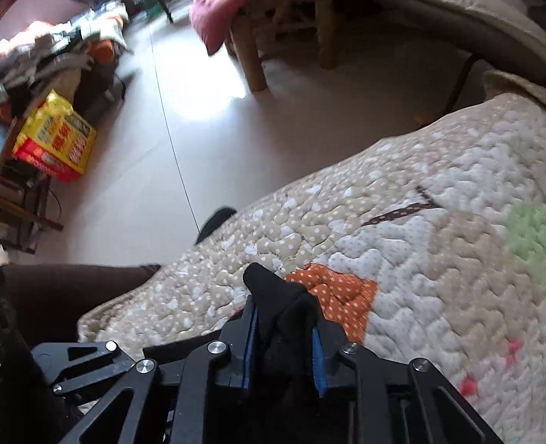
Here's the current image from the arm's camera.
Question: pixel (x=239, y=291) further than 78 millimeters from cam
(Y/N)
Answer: Y

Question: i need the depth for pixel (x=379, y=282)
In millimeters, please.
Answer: 137 millimeters

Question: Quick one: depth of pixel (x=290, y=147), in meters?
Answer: 0.579 meters

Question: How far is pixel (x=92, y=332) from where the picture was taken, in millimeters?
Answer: 194 millimeters

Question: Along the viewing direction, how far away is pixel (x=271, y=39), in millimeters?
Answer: 763 millimeters

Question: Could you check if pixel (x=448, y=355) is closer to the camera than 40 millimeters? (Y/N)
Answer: N

